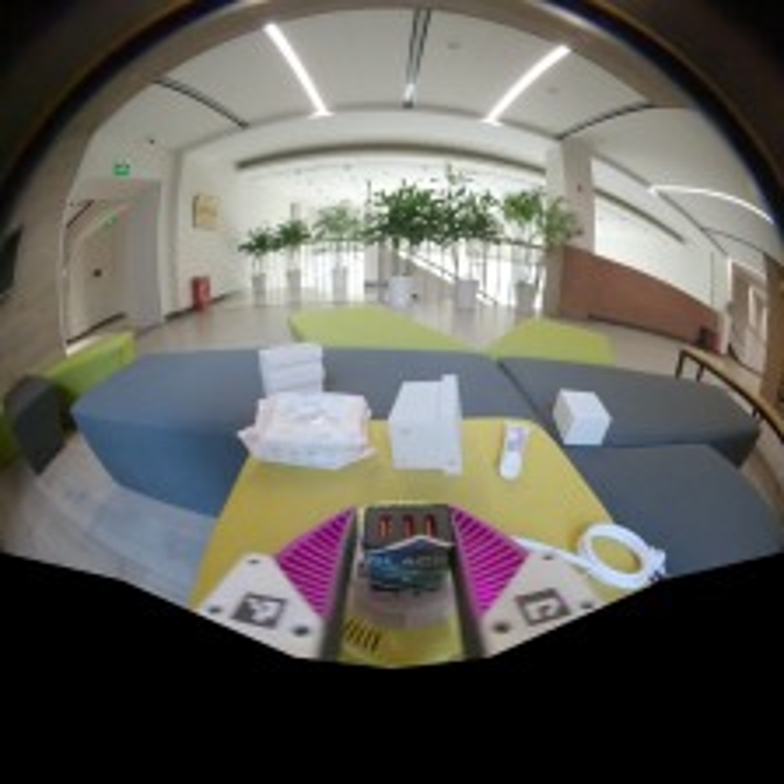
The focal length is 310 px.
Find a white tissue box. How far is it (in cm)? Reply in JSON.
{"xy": [425, 425], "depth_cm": 30.8}
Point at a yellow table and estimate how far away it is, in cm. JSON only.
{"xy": [526, 498], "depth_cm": 28.8}
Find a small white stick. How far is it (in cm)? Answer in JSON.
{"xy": [512, 453], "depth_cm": 32.3}
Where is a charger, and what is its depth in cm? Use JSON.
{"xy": [400, 551], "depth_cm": 13.3}
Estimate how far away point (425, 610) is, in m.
0.144
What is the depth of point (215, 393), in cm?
59.7
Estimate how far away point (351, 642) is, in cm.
13.6
